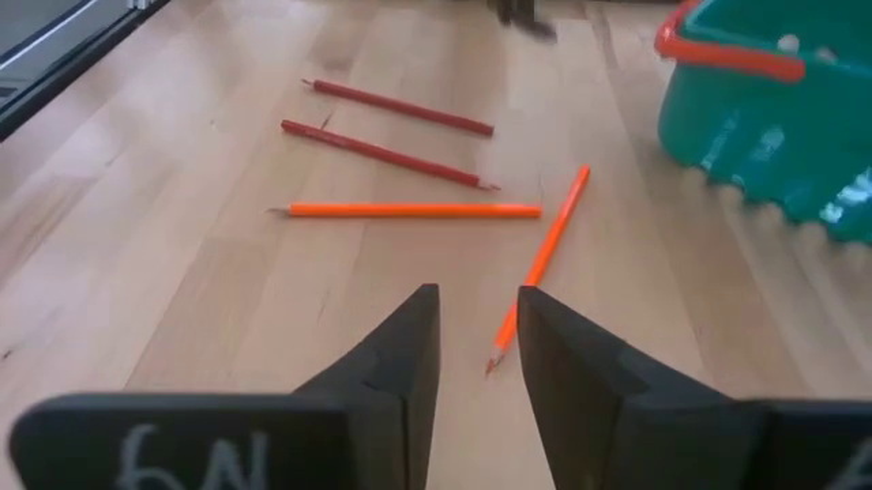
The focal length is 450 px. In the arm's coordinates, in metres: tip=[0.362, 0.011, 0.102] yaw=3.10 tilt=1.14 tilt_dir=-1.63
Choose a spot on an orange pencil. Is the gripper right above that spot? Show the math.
Orange pencil: pixel (547, 251)
Spot straight below the gripper: (453, 470)
Error right in the image: about 0.058 m
Error up in the image: about 0.120 m
Image right, in the arm's axes = (cos(yaw), sin(yaw)) = (cos(3.10), sin(3.10)) = (-0.999, 0.042)
Image up, in the arm's axes = (-sin(yaw), cos(yaw)) = (-0.042, -0.999)
Move = error right * image right + error up * image up = 0.058 * (-0.999, 0.042) + 0.120 * (-0.042, -0.999) = (-0.063, -0.117) m
Target = tip + move = (0.362, 0.011) + (-0.063, -0.117) = (0.299, -0.106) m
Distance to move = sqrt((-0.063)^2 + (-0.117)^2) = 0.133 m
Lined up (within 0.02 m)? 0.133 >= 0.02, so no
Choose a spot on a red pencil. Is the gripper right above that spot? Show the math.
Red pencil: pixel (294, 128)
Spot straight below the gripper: (453, 470)
Error right in the image: about -0.116 m
Error up in the image: about 0.236 m
Image right, in the arm's axes = (cos(yaw), sin(yaw)) = (cos(3.10), sin(3.10)) = (-0.999, 0.042)
Image up, in the arm's axes = (-sin(yaw), cos(yaw)) = (-0.042, -0.999)
Move = error right * image right + error up * image up = -0.116 * (-0.999, 0.042) + 0.236 * (-0.042, -0.999) = (0.106, -0.241) m
Target = tip + move = (0.362, 0.011) + (0.106, -0.241) = (0.468, -0.230) m
Distance to move = sqrt(0.106^2 + (-0.241)^2) = 0.263 m
Lined up (within 0.02 m)? 0.263 >= 0.02, so no
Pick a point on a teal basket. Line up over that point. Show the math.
Teal basket: pixel (767, 108)
Spot straight below the gripper: (453, 470)
Error right in the image: about 0.179 m
Error up in the image: about 0.168 m
Image right, in the arm's axes = (cos(yaw), sin(yaw)) = (cos(3.10), sin(3.10)) = (-0.999, 0.042)
Image up, in the arm's axes = (-sin(yaw), cos(yaw)) = (-0.042, -0.999)
Move = error right * image right + error up * image up = 0.179 * (-0.999, 0.042) + 0.168 * (-0.042, -0.999) = (-0.186, -0.160) m
Target = tip + move = (0.362, 0.011) + (-0.186, -0.160) = (0.176, -0.149) m
Distance to move = sqrt((-0.186)^2 + (-0.160)^2) = 0.245 m
Lined up before moving (within 0.02 m)? 0.245 >= 0.02, so no
